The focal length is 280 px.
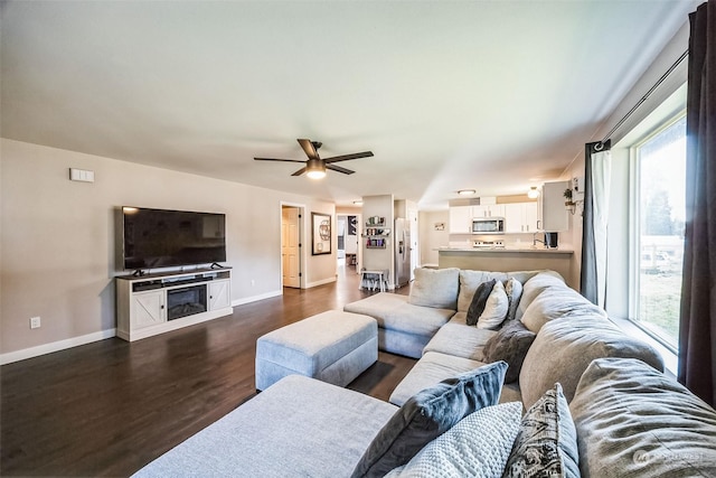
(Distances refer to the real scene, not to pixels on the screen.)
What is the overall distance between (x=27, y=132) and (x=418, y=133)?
13.1ft

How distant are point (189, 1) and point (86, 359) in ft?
12.0

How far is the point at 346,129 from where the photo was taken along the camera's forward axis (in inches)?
109

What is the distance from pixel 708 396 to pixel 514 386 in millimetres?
777

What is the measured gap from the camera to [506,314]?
2.61 metres

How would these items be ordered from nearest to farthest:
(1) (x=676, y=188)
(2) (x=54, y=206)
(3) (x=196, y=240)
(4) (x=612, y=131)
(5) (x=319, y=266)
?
(1) (x=676, y=188), (4) (x=612, y=131), (2) (x=54, y=206), (3) (x=196, y=240), (5) (x=319, y=266)

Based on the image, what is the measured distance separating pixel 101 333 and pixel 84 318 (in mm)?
276

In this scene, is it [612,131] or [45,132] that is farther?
[45,132]

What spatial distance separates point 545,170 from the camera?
15.0 ft

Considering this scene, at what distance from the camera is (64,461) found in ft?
5.46

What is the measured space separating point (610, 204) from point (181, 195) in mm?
5512

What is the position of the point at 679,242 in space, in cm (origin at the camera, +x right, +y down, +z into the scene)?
(196, 2, 171)

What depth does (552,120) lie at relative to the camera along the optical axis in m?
2.60

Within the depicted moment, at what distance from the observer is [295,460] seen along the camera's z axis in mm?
1072

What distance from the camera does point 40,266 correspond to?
10.5 feet

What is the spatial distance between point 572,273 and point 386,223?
3950 millimetres

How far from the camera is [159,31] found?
4.89ft

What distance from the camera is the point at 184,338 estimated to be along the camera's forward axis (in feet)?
12.0

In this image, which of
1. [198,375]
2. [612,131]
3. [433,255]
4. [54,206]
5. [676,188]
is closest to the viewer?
[676,188]

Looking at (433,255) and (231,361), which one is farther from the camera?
(433,255)

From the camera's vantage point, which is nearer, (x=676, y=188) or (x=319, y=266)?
(x=676, y=188)

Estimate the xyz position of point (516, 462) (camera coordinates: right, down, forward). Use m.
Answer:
(0.37, 0.53, 0.66)

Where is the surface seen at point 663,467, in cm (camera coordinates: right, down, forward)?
(59, 44, 54)
